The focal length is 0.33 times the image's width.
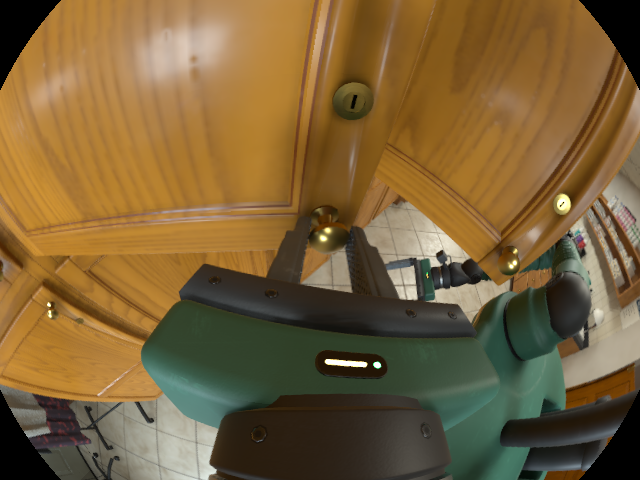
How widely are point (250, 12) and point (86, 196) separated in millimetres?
209

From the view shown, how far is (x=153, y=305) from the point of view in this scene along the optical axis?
494 mm

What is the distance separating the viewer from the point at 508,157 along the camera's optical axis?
166 millimetres

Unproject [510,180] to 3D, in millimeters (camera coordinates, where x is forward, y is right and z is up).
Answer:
(176, 229, 72)

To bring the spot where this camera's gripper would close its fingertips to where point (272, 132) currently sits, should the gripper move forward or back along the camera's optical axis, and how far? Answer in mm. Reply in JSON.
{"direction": "back", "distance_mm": 62}

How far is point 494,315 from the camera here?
0.267 m

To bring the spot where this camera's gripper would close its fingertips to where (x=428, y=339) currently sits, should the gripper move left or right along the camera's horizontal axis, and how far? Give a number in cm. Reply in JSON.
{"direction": "right", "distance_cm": 2.8}

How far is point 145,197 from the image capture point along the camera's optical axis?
0.453 ft

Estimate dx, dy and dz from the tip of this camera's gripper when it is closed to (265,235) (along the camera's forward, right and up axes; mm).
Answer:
(13, -60, -1)

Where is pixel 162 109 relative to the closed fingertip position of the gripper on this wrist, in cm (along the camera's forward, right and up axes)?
(-9.7, -10.5, 7.6)

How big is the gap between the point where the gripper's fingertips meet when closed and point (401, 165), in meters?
0.182

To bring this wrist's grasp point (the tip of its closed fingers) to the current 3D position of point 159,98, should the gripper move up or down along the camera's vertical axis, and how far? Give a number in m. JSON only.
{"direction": "up", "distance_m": 0.080}

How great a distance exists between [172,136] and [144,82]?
44 mm

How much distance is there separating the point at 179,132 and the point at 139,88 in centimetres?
4.4

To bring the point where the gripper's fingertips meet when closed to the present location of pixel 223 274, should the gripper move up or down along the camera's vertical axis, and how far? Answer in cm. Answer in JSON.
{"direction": "down", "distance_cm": 1.8}

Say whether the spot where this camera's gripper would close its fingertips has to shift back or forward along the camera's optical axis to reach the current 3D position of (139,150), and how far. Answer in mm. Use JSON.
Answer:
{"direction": "back", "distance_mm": 81}

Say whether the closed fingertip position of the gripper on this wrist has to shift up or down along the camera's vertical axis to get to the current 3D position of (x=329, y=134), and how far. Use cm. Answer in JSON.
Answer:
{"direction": "up", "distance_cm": 6.2}

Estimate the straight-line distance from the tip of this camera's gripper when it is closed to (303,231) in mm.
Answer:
43

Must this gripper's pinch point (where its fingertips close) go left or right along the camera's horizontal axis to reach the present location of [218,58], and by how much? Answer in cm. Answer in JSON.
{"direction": "left", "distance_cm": 6.3}

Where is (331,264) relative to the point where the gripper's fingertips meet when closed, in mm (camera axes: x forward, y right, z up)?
(1681, 94, -221)
